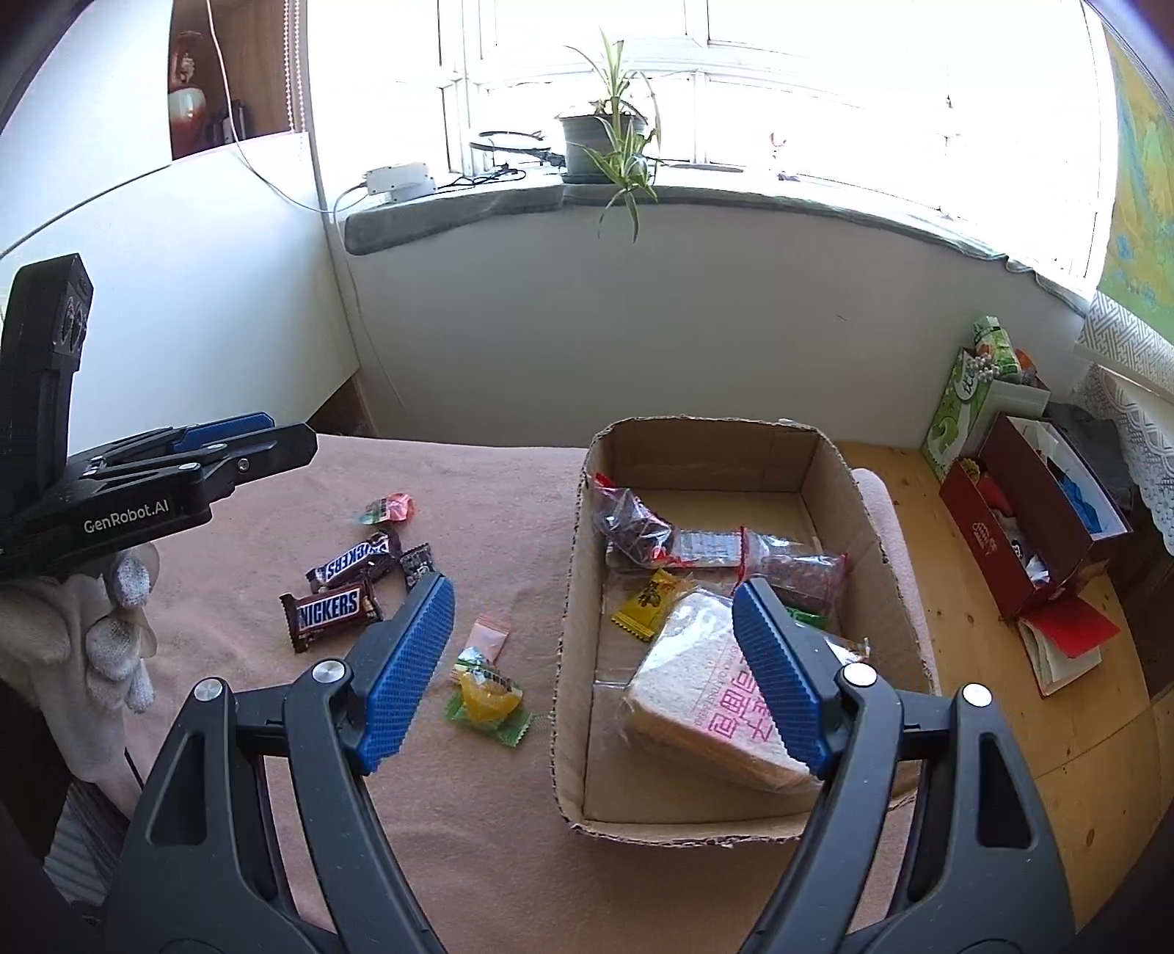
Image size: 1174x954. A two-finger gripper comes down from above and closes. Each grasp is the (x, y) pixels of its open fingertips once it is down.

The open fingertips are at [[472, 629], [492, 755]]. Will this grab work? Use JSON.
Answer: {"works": true}

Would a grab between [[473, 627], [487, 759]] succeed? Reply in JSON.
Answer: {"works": true}

